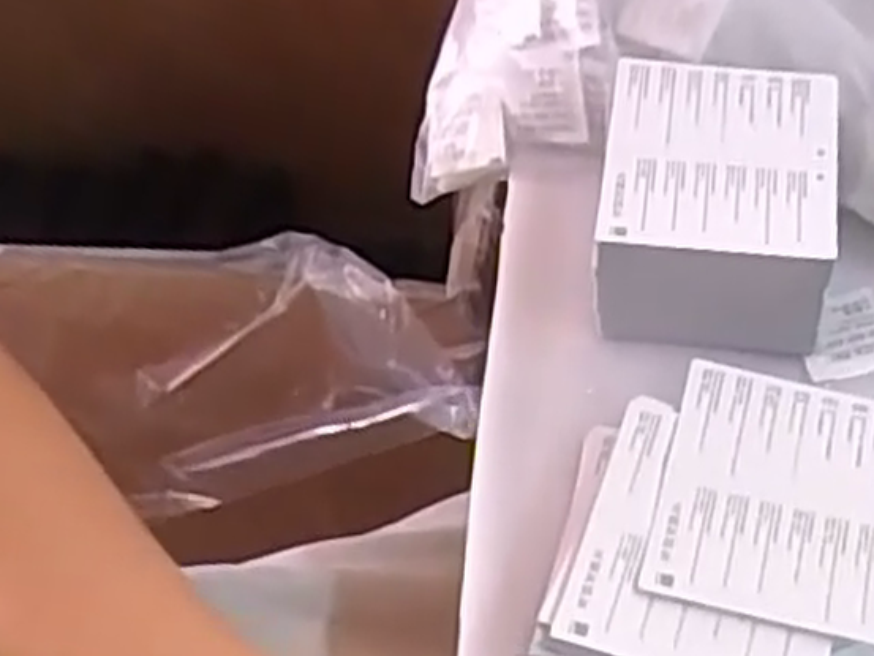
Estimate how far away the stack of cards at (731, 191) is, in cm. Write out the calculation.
Edge pixels: (711, 65), (711, 351)
Physical size ≈ 11.6 cm
Apparent size = 351 − 65 = 286 px
Focal length ≈ 1230 px
Distance = focal length × physical size ÷ apparent size = 1230 × 11.6 ÷ 286 = 49.9 cm
